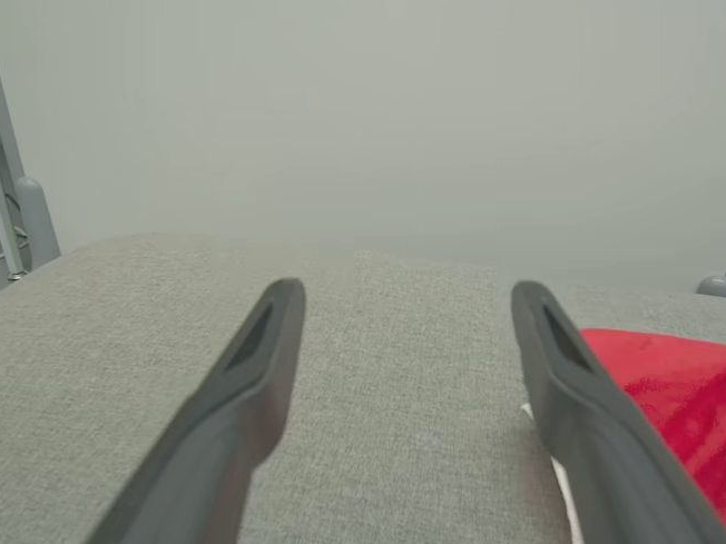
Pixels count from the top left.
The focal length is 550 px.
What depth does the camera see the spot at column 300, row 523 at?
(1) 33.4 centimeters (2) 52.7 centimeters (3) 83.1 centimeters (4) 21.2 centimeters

4

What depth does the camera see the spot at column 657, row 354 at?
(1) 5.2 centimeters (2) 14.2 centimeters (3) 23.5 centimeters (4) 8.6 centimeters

3

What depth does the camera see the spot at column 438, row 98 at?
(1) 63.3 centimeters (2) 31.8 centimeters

1

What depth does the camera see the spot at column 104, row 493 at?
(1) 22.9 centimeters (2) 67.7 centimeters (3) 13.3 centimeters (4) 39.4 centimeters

1

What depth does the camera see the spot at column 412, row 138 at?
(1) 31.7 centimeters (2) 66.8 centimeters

2

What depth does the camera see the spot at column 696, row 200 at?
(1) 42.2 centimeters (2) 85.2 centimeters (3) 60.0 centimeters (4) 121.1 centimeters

3

